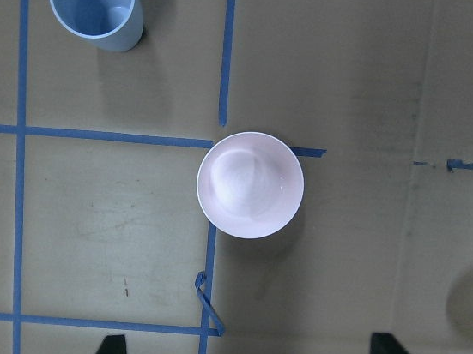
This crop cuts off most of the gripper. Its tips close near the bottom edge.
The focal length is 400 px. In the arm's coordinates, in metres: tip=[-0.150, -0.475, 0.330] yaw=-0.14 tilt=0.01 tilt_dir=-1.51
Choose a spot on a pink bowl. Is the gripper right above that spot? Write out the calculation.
Pink bowl: at (249, 185)
Going straight down, the gripper lands at: (229, 210)
Gap right in the image ≈ 0.025 m
Gap up in the image ≈ 0.031 m
Image right, in the arm's axes = (cos(yaw), sin(yaw)) = (cos(-0.14), sin(-0.14)) = (0.990, -0.140)
Image up, in the arm's axes = (-sin(yaw), cos(yaw)) = (0.140, 0.990)
Move = gap right · image right + gap up · image up = 0.025 · (0.990, -0.140) + 0.031 · (0.140, 0.990) = (0.029, 0.027) m
Target = tip + move = (-0.150, -0.475) + (0.029, 0.027) = (-0.121, -0.448) m
Length of the move = √(0.029² + 0.027²) = 0.040 m
Lined up (within 0.02 m)? 0.040 ≥ 0.02, so no
